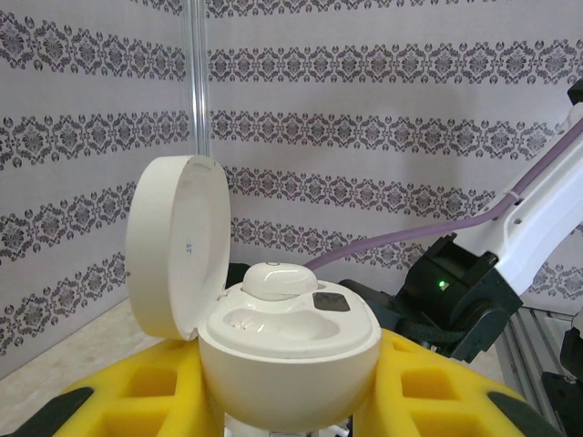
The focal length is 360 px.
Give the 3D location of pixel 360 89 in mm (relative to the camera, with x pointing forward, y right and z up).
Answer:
(735, 154, 271)

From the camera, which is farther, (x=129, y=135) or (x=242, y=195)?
(x=242, y=195)

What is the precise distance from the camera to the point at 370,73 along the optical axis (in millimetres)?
719

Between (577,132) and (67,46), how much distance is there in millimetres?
679

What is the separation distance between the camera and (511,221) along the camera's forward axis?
11.59 inches

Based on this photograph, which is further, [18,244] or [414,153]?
[414,153]

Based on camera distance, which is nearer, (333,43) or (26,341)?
(26,341)

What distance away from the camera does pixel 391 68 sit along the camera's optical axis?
702 mm

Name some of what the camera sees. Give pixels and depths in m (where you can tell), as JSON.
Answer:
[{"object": "lid", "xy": [173, 246]}, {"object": "open white charging case", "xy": [290, 355], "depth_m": 0.069}]

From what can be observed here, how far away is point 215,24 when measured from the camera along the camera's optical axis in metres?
0.80

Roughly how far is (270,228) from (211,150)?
0.24m

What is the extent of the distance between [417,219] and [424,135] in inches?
7.00

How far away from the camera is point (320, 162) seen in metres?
0.81

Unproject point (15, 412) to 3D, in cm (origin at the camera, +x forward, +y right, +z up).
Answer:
(47.3, -35.9, -25.5)

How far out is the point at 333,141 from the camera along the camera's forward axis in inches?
30.94

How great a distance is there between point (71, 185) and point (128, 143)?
149 mm

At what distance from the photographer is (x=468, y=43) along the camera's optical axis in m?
0.65

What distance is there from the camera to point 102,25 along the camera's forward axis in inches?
24.21
